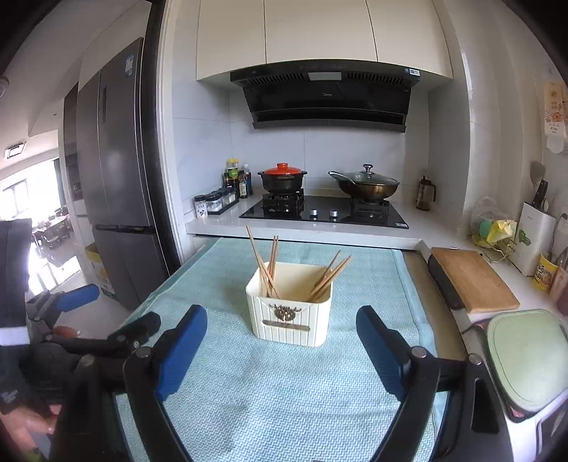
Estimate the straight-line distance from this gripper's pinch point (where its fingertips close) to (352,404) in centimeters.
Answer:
31.5

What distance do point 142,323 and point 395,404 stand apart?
0.40 meters

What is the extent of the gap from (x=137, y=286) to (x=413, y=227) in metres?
1.67

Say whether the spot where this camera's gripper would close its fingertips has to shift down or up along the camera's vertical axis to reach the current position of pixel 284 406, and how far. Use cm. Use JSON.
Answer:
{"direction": "down", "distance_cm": 23.9}

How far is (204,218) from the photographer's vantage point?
1010mm

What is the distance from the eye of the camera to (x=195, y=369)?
36.8 centimetres

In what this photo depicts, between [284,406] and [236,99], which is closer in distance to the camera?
[284,406]

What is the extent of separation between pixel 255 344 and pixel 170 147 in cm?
83.8

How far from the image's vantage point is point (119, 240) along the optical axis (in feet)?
3.64

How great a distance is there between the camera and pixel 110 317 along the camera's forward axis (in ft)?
4.70

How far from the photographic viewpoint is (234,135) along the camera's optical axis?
1.29 meters

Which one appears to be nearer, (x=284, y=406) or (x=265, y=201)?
(x=284, y=406)

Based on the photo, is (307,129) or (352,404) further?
(307,129)

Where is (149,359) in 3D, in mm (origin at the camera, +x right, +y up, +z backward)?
(-55, -48, -71)

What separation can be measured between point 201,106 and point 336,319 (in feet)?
3.78

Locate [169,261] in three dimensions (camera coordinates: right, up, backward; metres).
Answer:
(-0.575, -0.082, -1.022)

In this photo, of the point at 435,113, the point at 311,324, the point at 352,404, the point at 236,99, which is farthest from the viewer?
the point at 236,99

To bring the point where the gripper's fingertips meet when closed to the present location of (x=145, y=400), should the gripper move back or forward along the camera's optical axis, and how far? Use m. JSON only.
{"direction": "back", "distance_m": 0.079}

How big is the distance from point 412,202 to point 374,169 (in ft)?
1.07

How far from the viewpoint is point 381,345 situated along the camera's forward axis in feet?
0.28

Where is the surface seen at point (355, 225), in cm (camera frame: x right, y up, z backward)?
(30.4, 8.1, -85.2)

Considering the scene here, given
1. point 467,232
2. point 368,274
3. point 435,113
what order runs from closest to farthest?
point 368,274 → point 467,232 → point 435,113

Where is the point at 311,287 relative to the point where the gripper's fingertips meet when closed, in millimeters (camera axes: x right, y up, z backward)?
(70, -60, -364)

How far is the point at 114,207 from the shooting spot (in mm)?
1008

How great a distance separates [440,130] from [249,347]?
4.268ft

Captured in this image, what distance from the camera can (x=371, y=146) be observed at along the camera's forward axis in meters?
1.12

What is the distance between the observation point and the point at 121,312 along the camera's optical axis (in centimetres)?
150.9
